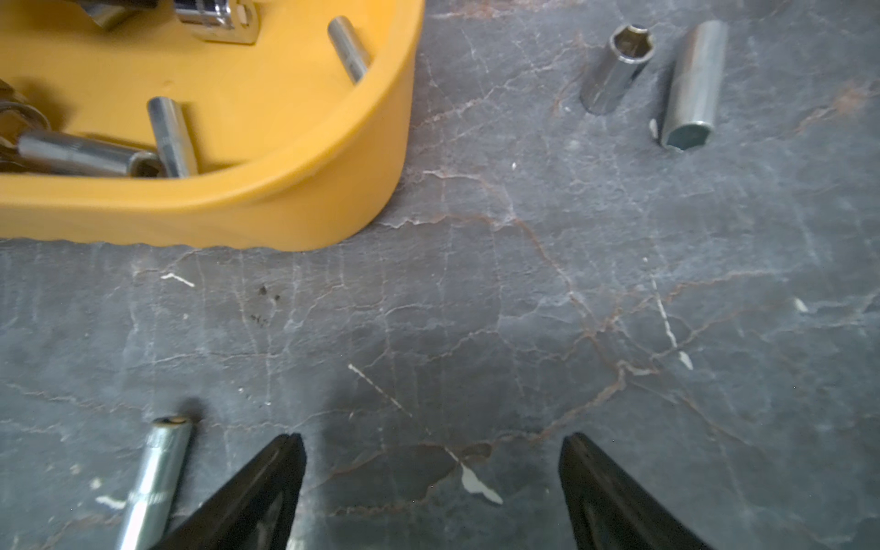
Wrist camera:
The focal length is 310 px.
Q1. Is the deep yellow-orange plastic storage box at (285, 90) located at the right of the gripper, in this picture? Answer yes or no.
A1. no

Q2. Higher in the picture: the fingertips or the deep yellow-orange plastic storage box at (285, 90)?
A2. the deep yellow-orange plastic storage box at (285, 90)

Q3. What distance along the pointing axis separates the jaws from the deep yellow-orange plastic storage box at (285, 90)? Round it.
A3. about 9 cm

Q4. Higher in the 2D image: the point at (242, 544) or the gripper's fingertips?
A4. the gripper's fingertips

